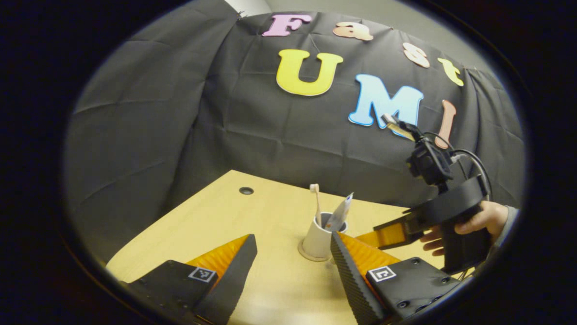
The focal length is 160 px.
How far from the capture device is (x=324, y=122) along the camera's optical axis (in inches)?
30.33

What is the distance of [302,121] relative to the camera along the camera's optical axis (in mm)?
790

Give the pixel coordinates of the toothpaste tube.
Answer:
[340, 215]

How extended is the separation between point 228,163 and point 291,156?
406mm

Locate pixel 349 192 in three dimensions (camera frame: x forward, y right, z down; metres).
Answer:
(0.821, 0.349, 0.194)

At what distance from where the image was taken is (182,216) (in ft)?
1.176

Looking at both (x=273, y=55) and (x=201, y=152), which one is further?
(x=201, y=152)

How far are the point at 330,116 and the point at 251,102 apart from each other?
445mm

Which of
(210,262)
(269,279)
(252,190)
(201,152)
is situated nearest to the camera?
(210,262)

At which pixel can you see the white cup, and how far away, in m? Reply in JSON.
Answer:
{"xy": [317, 238], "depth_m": 0.314}

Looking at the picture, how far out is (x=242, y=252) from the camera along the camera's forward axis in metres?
0.104

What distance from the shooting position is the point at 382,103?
675mm

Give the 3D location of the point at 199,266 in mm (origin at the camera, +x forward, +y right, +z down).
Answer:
(71, -64, 80)

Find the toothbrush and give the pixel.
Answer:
[318,209]

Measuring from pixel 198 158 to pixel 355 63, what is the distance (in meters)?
1.210

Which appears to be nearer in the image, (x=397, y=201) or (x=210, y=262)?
(x=210, y=262)

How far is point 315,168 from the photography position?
83.1 centimetres

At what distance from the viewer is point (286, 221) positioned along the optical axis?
1.548 feet

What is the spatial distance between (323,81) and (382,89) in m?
0.340

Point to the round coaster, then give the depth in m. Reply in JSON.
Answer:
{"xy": [304, 254], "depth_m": 0.328}

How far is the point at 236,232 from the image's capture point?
362 mm
